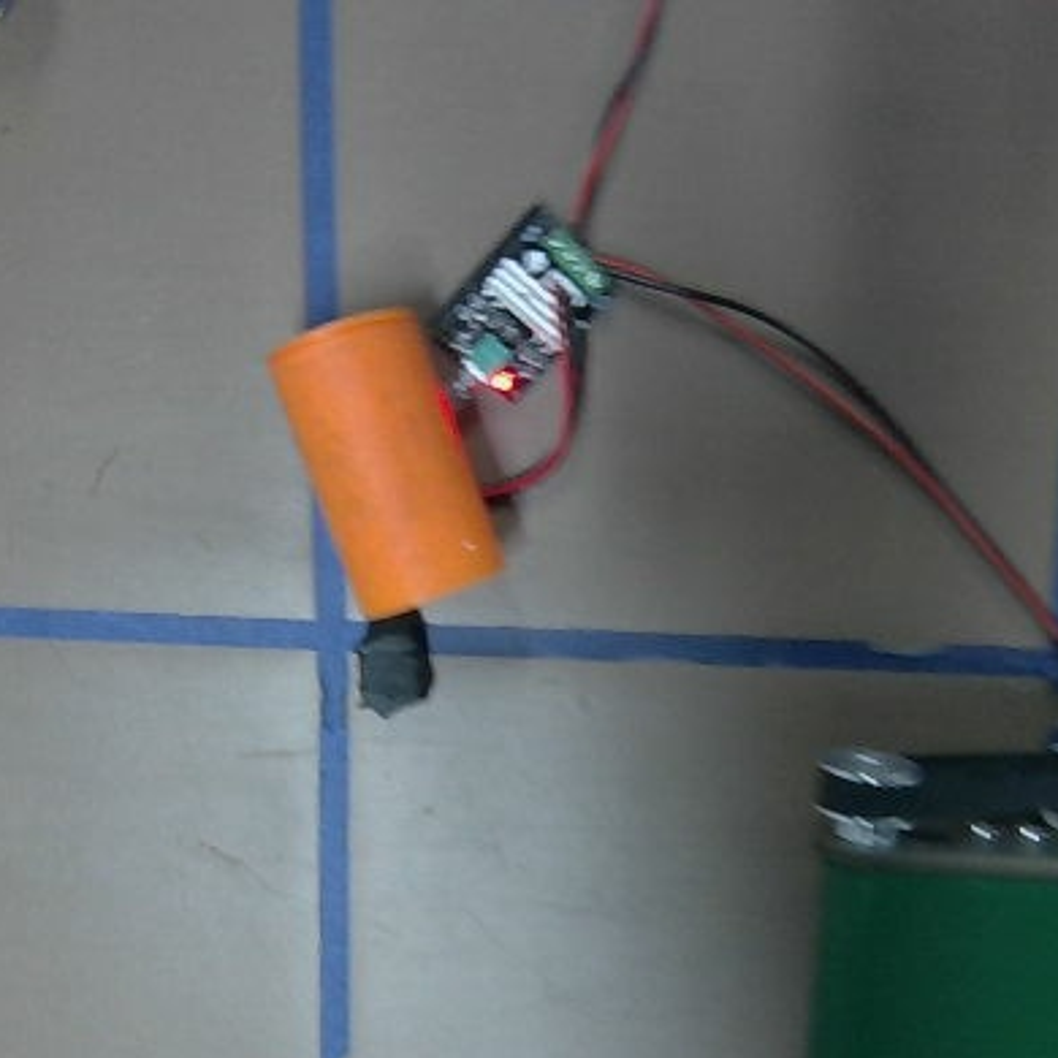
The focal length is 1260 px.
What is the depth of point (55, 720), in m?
0.416
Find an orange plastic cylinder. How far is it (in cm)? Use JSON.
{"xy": [359, 392], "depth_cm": 35.4}
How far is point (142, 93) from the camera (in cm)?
37.8
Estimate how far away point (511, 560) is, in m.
0.409
